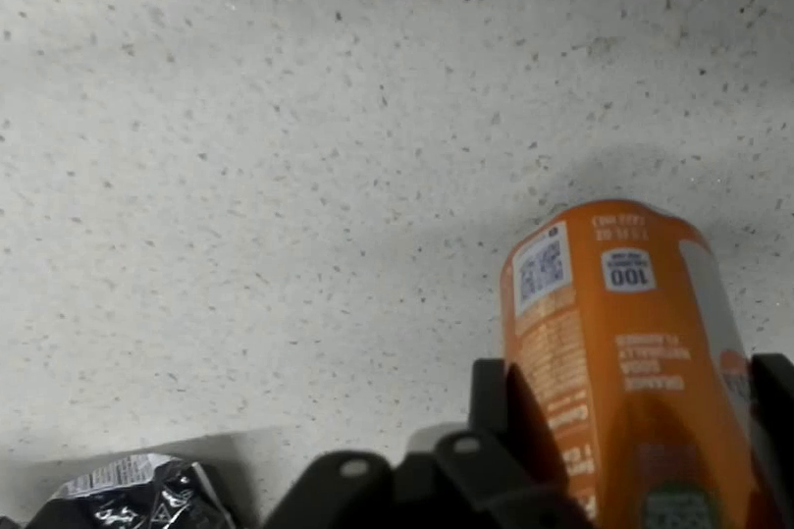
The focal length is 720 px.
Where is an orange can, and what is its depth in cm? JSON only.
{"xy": [640, 366], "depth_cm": 13.6}
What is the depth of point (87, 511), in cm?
30.5
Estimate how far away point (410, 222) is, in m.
0.256
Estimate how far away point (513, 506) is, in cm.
10.0
